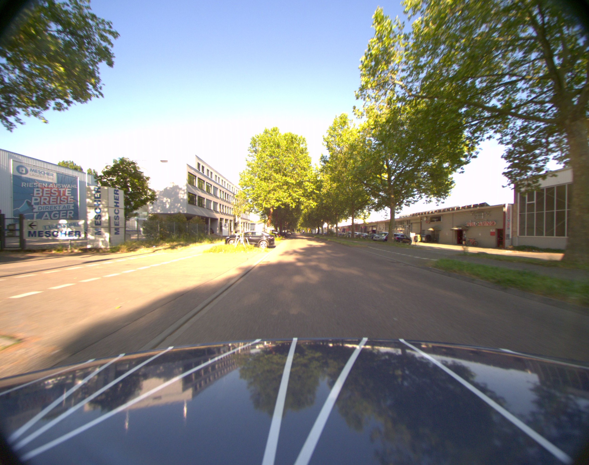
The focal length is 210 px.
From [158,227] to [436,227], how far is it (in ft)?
137

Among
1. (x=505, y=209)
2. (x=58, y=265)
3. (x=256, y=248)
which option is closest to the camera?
(x=58, y=265)

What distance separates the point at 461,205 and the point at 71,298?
39917 mm

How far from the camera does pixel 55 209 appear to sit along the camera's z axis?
3449cm

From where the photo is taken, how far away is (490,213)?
26587 mm

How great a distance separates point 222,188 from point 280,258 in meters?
41.4

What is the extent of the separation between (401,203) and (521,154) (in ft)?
53.4

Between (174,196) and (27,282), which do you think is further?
(174,196)

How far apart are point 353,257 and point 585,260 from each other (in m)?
7.48

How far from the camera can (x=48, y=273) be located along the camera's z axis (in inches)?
312

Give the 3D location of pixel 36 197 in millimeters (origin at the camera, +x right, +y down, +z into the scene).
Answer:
(-40027, -5723, 31916)

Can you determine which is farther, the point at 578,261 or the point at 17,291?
the point at 578,261

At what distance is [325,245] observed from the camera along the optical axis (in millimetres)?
18034

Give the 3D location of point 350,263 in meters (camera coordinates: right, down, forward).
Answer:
(2.29, 1.18, 8.59)

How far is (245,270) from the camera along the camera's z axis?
9193 millimetres

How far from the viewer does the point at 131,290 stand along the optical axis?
5790mm

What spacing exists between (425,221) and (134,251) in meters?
44.5

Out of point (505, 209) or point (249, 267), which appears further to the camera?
point (505, 209)

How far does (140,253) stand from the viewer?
14.2 metres

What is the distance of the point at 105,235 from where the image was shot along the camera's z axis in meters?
14.2

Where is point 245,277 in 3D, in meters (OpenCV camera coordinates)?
(-1.94, 1.63, 7.93)

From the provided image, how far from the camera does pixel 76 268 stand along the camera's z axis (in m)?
8.88

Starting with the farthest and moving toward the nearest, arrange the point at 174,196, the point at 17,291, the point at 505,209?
the point at 174,196 → the point at 505,209 → the point at 17,291
